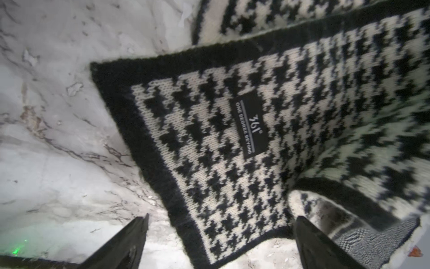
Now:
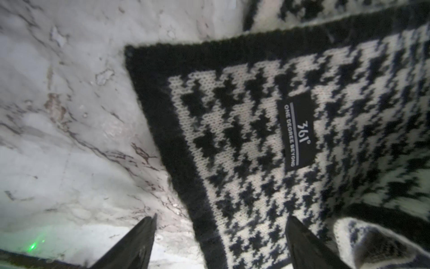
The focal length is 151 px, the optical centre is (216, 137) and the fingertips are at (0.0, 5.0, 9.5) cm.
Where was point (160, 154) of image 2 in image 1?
[130, 151]
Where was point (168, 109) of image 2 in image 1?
[134, 112]
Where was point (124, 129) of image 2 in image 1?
[96, 132]
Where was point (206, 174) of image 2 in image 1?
[173, 166]
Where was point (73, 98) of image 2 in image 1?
[46, 109]
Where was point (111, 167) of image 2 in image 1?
[87, 167]
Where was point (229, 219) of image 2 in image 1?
[200, 204]
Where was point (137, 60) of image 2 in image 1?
[102, 74]
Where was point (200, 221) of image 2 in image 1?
[173, 208]
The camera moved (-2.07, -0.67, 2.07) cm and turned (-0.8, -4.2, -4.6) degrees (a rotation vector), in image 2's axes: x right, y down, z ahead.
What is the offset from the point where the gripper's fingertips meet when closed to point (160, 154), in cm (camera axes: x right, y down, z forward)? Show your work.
Same point in image 1: (130, 151)
Lens distortion: small
Without the rotation = (130, 151) rotated by (0.8, 4.2, 4.6) degrees = (143, 142)
Disparity in x = 143 - 160 = -17 px
Pixels from centre = 143 - 216 = -73 px
Depth = (focal length * move right - pixels from centre * move ahead) / disparity = (151 * (-2.07) - (-73) * 2.07) / (-17) = (-312.57 - (-151.11)) / (-17) = -161.46 / (-17) = 9.5 cm
Right of the camera = (x - centre x) * depth / focal length = (160 - 216) * 9.5 / 151 = -3.5 cm
Down from the camera = (y - centre y) * depth / focal length = (154 - 137) * 9.5 / 151 = 1.1 cm
Offset = (right, down, depth) - fingertips = (-3.5, 1.1, 9.5) - (0.0, 5.0, 9.5) = (-3.5, -3.9, 0.0) cm
Between the fingers? no
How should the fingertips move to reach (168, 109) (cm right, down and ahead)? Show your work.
Same point in image 1: (134, 112)
Lens distortion: small
Without the rotation = (134, 112) rotated by (0.8, 4.2, 4.6) degrees = (150, 105)
Disparity in x = 150 - 168 = -18 px
Pixels from centre = 150 - 216 = -66 px
Depth = (focal length * move right - pixels from centre * move ahead) / disparity = (151 * (-2.07) - (-66) * 2.07) / (-18) = (-312.57 - (-136.62)) / (-18) = -175.95 / (-18) = 9.8 cm
Right of the camera = (x - centre x) * depth / focal length = (168 - 216) * 9.8 / 151 = -3.1 cm
Down from the camera = (y - centre y) * depth / focal length = (109 - 137) * 9.8 / 151 = -1.8 cm
Offset = (right, down, depth) - fingertips = (-3.1, -1.8, 9.8) - (0.0, 5.0, 9.5) = (-3.1, -6.8, 0.3) cm
Between the fingers? no
